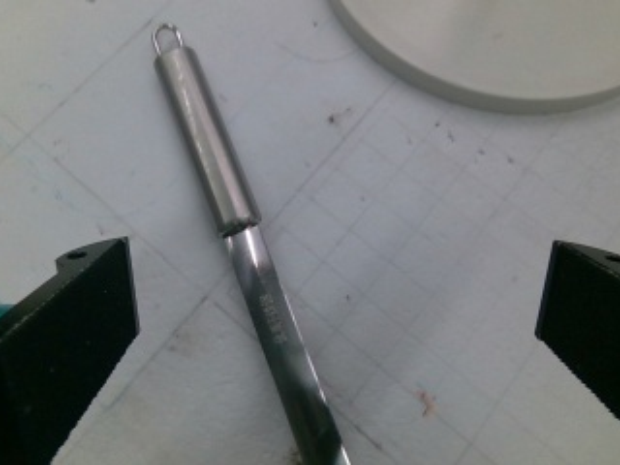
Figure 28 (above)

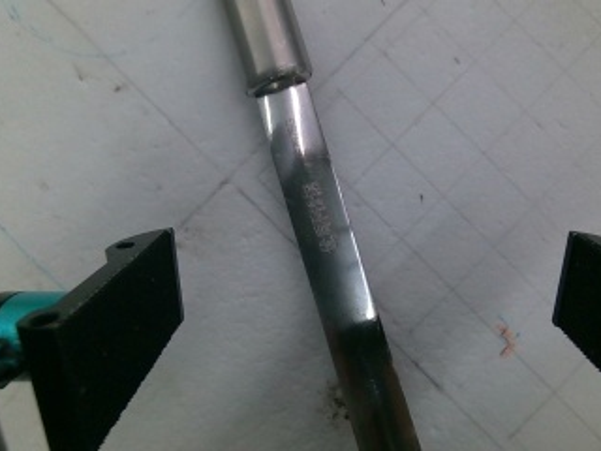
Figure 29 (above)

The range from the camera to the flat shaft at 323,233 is thirteen centimetres.
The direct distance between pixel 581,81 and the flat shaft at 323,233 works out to ten centimetres.
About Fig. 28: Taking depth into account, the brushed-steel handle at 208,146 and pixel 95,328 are thirteen centimetres apart.
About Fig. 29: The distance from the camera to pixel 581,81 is thirteen centimetres.
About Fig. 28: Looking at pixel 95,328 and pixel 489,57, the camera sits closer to pixel 95,328.
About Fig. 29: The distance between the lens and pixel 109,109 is fourteen centimetres.
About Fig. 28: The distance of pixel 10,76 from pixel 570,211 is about twenty-nine centimetres.
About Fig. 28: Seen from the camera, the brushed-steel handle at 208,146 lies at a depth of twenty centimetres.
